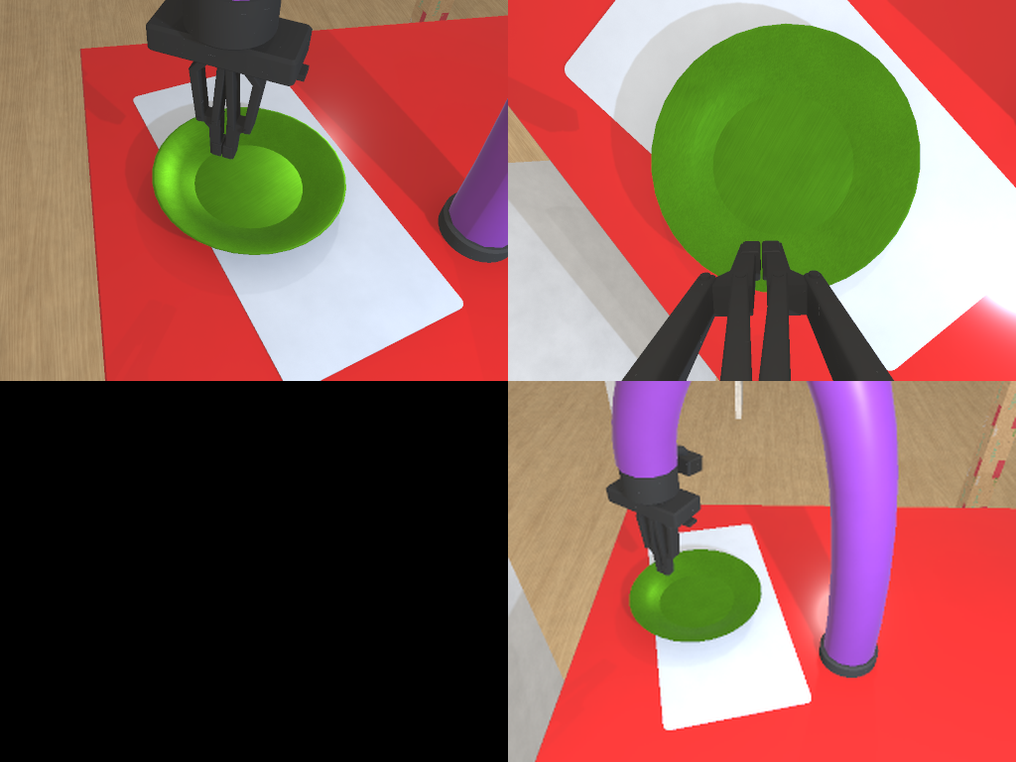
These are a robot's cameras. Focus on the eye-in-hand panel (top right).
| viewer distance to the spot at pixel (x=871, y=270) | 25.9cm |
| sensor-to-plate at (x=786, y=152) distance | 23.7cm |
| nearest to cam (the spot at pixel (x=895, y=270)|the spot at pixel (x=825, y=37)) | the spot at pixel (x=825, y=37) |
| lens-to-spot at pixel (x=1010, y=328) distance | 26.8cm |
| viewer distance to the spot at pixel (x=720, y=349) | 27.6cm |
